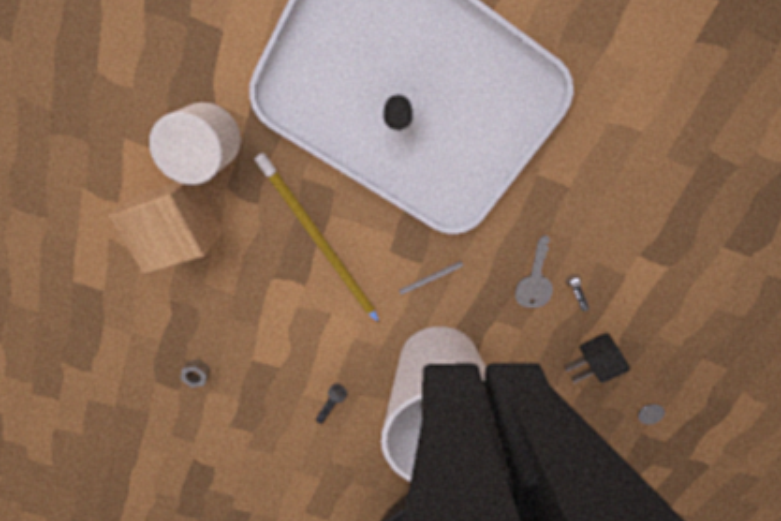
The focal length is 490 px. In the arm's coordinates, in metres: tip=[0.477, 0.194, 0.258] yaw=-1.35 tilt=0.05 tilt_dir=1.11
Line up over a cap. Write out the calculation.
Cap: pixel (397, 113)
Where the gripper would land: (420, 130)
Offset right in the picture ≈ -0.014 m
Offset up in the picture ≈ 0.014 m
Picture right, in the arm's axes = (cos(yaw), sin(yaw)) = (cos(-1.35), sin(-1.35)) = (0.219, -0.976)
Picture up, in the arm's axes = (-sin(yaw), cos(yaw)) = (0.976, 0.219)
Move = offset right · picture right + offset up · picture up = -0.014 · (0.219, -0.976) + 0.014 · (0.976, 0.219) = (0.011, 0.017) m
Goal = tip + move = (0.477, 0.194) + (0.011, 0.017) = (0.488, 0.211) m
Length of the move = √(0.011² + 0.017²) = 0.02025 m
Lined up before moving (within 0.02 m)? 0.02025 ≥ 0.02, so no
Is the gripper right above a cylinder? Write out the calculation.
Cylinder: pixel (195, 143)
Where the gripper would land: (420, 130)
Offset right in the picture ≈ -0.130 m
Offset up in the picture ≈ 0.000 m
Picture right, in the arm's axes = (cos(yaw), sin(yaw)) = (cos(-1.35), sin(-1.35)) = (0.219, -0.976)
Picture up, in the arm's axes = (-sin(yaw), cos(yaw)) = (0.976, 0.219)
Move = offset right · picture right + offset up · picture up = -0.130 · (0.219, -0.976) + 0.000 · (0.976, 0.219) = (-0.028, 0.127) m
Goal = tip + move = (0.477, 0.194) + (-0.028, 0.127) = (0.449, 0.321) m
Length of the move = √((-0.028)² + 0.127²) = 0.130 m
Lined up (within 0.02 m)? 0.130 ≥ 0.02, so no
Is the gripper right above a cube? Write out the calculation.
Cube: pixel (167, 225)
Where the gripper would land: (420, 130)
Offset right in the picture ≈ -0.155 m
Offset up in the picture ≈ -0.049 m
Picture right, in the arm's axes = (cos(yaw), sin(yaw)) = (cos(-1.35), sin(-1.35)) = (0.219, -0.976)
Picture up, in the arm's axes = (-sin(yaw), cos(yaw)) = (0.976, 0.219)
Move = offset right · picture right + offset up · picture up = -0.155 · (0.219, -0.976) + (-0.049) · (0.976, 0.219) = (-0.082, 0.141) m
Goal = tip + move = (0.477, 0.194) + (-0.082, 0.141) = (0.395, 0.335) m
Length of the move = √((-0.082)² + 0.141²) = 0.163 m
Lined up (within 0.02 m)? 0.163 ≥ 0.02, so no
